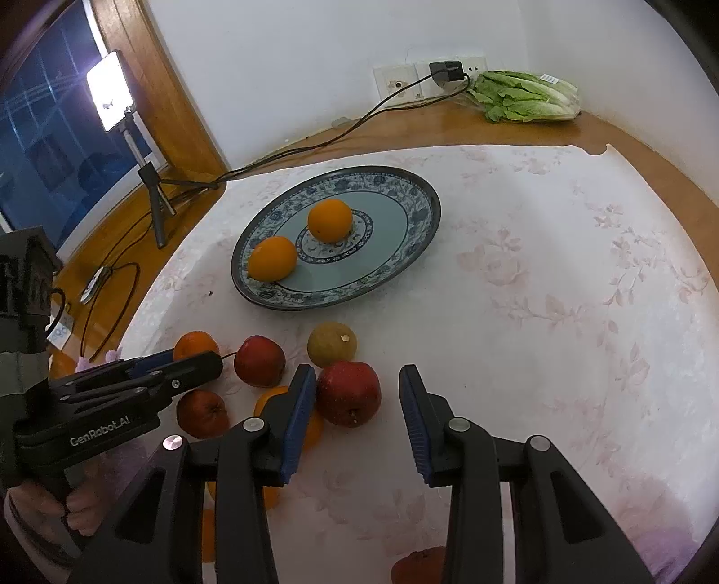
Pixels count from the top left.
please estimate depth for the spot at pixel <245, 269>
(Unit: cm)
About 21.5 cm
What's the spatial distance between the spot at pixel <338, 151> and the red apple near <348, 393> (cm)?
About 36.9 cm
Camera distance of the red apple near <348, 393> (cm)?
About 11.4 cm
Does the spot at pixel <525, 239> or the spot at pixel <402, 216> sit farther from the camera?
The spot at pixel <402, 216>
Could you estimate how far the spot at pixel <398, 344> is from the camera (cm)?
About 15.4 cm
